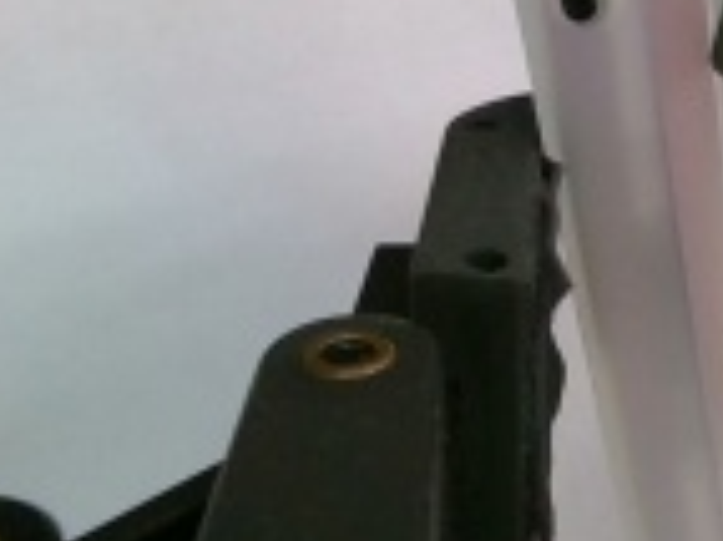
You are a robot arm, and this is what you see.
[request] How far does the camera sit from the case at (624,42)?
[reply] 98 millimeters.
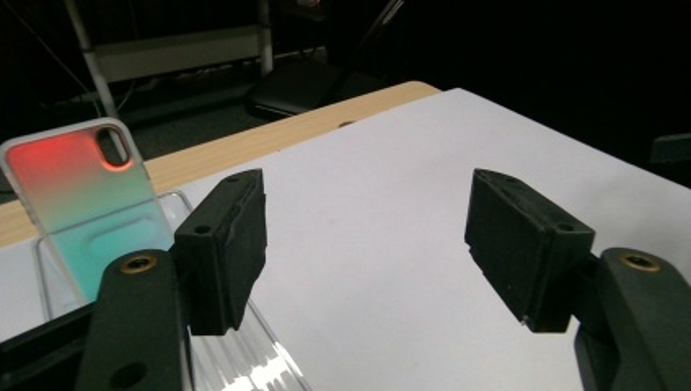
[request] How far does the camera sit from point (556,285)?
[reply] 76 millimeters.
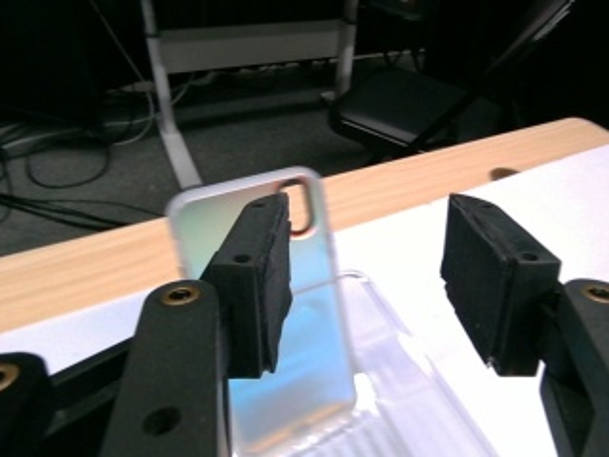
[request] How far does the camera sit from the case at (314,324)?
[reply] 225 millimeters.
